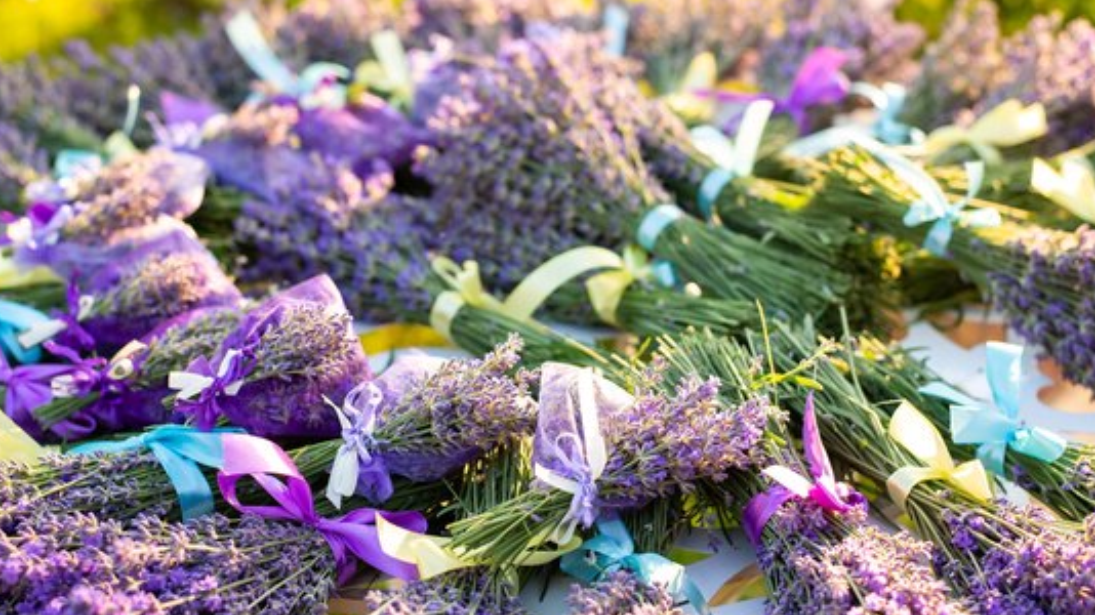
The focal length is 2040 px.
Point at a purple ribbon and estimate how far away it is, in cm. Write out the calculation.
Location: (302, 509)
Edges: (224, 456), (417, 570)
Apparent size = √((417 − 224)² + (570 − 456)²) = 224 px
Actual size ≈ 10.8 cm
Distance from the camera = focal length × actual size / apparent size = 2040 × 10.8 / 224 = 98.4 cm
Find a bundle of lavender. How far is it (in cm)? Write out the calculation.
Location: (581, 179)
Edges: (437, 109), (827, 302)
Apparent size = √((827 − 437)² + (302 − 109)²) = 435 px
Actual size ≈ 26.2 cm
Distance from the camera = focal length × actual size / apparent size = 2040 × 26.2 / 435 = 122.9 cm
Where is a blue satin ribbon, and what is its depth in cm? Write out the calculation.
Location: (173, 460)
Edges: (80, 443), (220, 468)
Apparent size = √((220 − 80)² + (468 − 443)²) = 142 px
Actual size ≈ 7.0 cm
Distance from the camera = focal length × actual size / apparent size = 2040 × 7.0 / 142 = 100.6 cm
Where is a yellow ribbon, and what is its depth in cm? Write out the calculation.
Location: (443, 554)
Edges: (380, 546), (575, 548)
Apparent size = √((575 − 380)² + (548 − 546)²) = 195 px
Actual size ≈ 9.0 cm
Distance from the camera = focal length × actual size / apparent size = 2040 × 9.0 / 195 = 94.2 cm
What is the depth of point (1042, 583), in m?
0.902
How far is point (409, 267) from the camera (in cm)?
120.7
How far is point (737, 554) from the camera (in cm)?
103.1
